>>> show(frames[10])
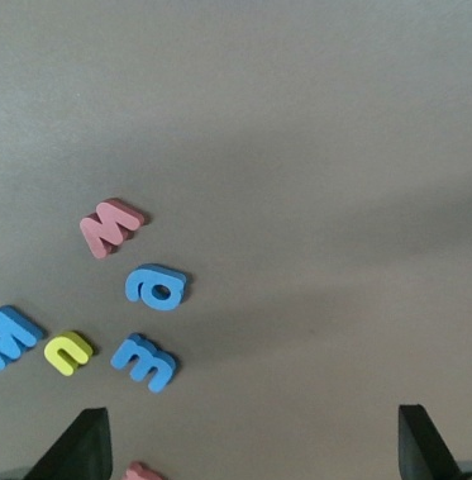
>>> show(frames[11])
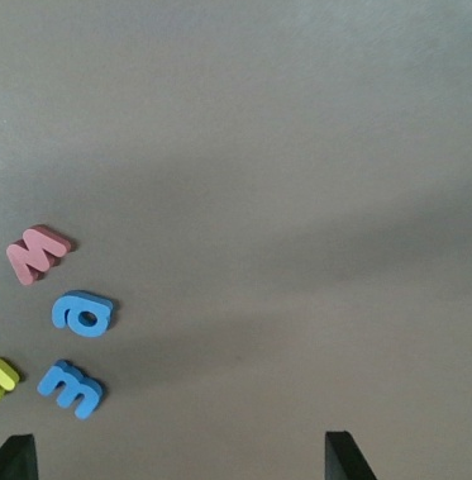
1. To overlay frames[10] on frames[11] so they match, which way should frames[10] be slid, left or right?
left
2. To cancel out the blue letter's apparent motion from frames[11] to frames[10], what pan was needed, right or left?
right
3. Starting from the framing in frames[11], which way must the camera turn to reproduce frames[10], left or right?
left
